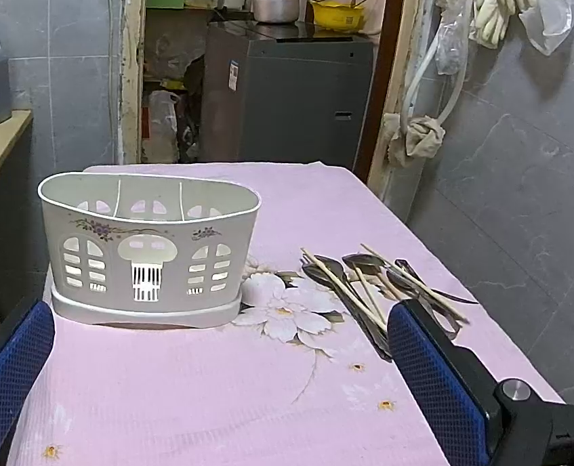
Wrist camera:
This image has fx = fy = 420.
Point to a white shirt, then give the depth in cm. White shirt not found
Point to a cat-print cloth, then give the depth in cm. Cat-print cloth not visible
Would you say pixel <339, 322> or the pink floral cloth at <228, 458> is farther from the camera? pixel <339, 322>
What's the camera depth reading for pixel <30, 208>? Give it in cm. 89.5
